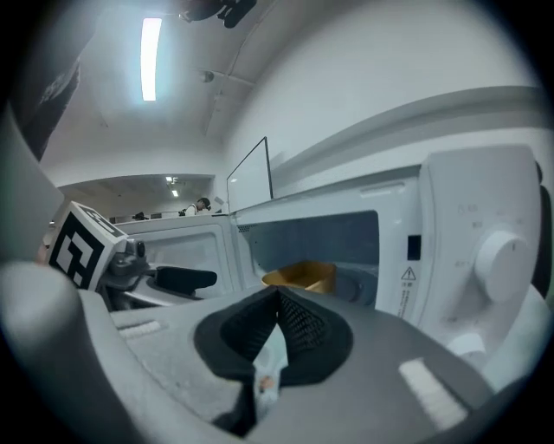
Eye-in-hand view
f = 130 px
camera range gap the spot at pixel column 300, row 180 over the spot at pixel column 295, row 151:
18 cm.
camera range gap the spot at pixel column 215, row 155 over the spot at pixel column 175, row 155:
49 cm.
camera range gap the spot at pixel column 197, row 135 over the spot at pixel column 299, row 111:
147 cm.
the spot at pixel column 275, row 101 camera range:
114 cm.
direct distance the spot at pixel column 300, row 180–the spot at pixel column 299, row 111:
62 cm.
